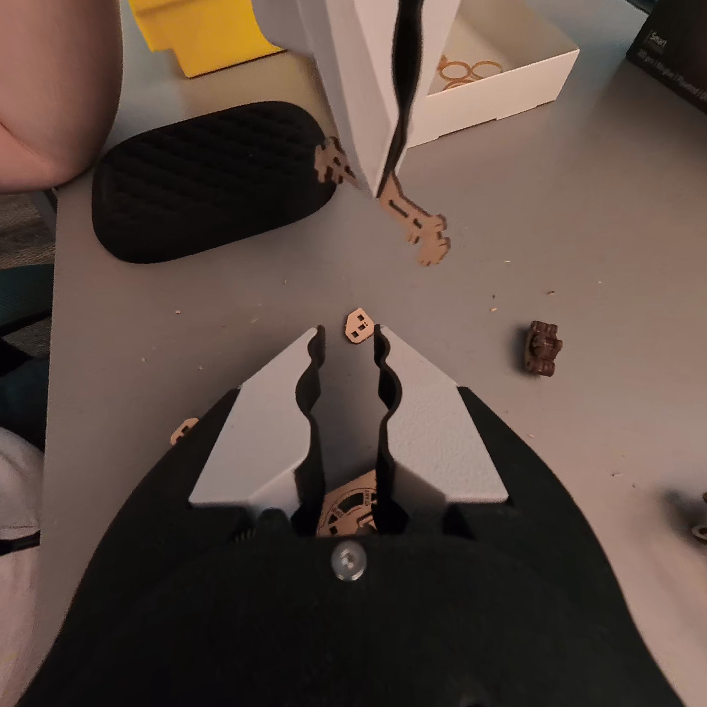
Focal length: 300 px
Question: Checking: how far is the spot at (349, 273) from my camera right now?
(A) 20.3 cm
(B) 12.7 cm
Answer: (A) 20.3 cm

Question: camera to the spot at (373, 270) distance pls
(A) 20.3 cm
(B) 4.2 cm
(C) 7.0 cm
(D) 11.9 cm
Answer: (A) 20.3 cm

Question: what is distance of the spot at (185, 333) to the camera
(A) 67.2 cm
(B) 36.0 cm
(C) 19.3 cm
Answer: (C) 19.3 cm

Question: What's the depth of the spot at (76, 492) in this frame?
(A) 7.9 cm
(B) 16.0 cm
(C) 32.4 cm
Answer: (B) 16.0 cm

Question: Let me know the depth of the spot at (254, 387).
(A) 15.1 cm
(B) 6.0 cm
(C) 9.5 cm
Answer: (C) 9.5 cm

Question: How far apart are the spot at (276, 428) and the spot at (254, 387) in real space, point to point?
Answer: 2.1 cm

